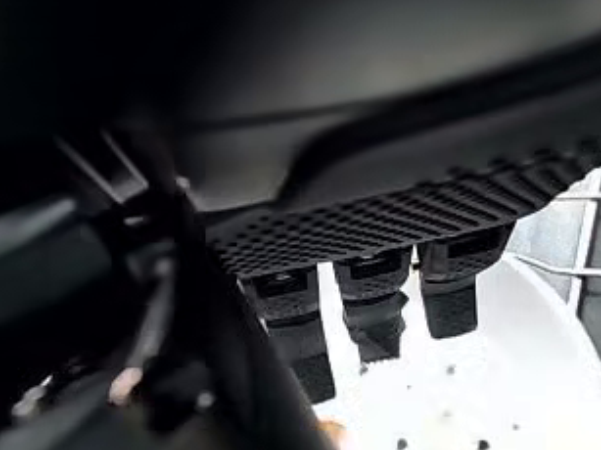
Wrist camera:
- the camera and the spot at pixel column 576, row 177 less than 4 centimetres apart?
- no
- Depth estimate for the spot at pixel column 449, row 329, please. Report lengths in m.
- about 0.153 metres
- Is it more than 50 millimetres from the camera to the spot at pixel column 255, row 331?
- yes
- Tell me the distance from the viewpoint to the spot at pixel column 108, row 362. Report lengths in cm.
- about 5.9 centimetres
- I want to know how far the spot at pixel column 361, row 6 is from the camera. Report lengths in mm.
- about 56 millimetres
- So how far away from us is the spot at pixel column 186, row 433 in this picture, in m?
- about 0.058 metres
